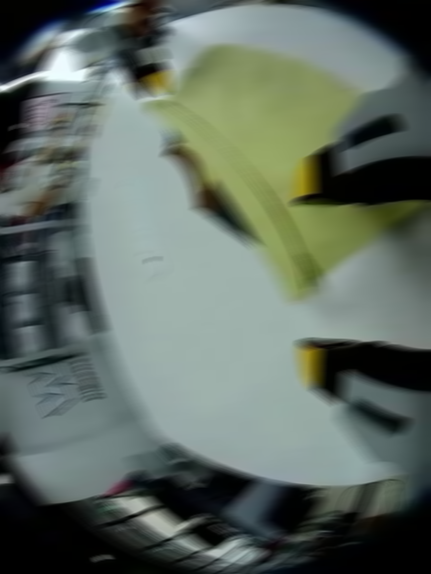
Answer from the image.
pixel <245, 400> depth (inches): 8
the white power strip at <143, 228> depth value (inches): 12
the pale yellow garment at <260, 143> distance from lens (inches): 6
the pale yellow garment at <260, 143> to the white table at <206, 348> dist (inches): 10
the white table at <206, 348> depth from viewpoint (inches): 10
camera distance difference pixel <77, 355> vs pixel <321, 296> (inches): 62
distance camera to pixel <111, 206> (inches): 17
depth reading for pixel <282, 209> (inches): 6
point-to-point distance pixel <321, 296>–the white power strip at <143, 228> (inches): 12
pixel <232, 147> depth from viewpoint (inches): 6
